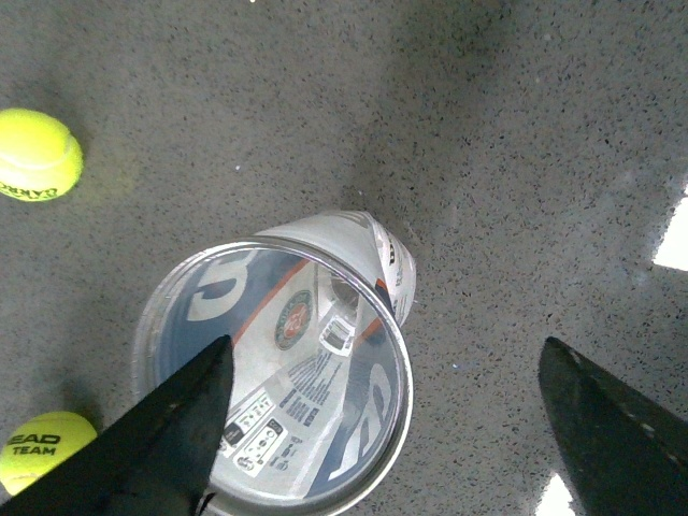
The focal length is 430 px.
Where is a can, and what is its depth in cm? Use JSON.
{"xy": [283, 452], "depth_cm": 14.9}
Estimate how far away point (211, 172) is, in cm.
33.3
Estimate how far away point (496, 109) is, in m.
0.29
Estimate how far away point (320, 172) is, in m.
0.32
